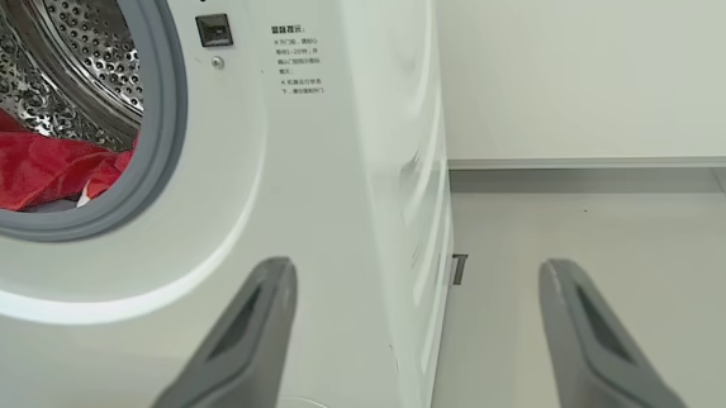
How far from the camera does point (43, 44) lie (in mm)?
814

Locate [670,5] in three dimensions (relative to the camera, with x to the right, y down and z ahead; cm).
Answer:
(44.9, -28.9, 92.3)

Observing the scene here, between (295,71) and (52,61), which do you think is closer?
(295,71)

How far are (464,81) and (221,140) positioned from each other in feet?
2.094

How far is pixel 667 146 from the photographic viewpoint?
102.9 cm

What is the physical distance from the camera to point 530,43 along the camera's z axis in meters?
0.988

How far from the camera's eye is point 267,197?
47.9cm

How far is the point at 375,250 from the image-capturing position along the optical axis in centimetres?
48.6

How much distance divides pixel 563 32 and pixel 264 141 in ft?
2.202

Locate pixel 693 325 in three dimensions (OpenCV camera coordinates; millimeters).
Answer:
(438, 159, 798)

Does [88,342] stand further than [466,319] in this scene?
No

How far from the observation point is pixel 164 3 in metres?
0.447

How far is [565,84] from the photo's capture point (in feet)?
3.306

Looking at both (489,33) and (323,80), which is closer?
(323,80)

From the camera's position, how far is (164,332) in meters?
0.568

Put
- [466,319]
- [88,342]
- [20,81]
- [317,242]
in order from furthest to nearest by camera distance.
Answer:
[466,319]
[20,81]
[88,342]
[317,242]

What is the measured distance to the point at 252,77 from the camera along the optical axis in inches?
17.81

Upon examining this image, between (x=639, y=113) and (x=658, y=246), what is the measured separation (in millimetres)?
217

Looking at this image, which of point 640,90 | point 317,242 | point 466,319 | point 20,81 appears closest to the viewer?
point 317,242

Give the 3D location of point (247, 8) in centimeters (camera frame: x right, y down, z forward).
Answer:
(-7.3, -12.4, 41.8)

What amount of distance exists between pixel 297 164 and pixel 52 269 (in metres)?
0.277

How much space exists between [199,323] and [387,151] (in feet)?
0.742

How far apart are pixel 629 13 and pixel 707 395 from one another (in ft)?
1.845
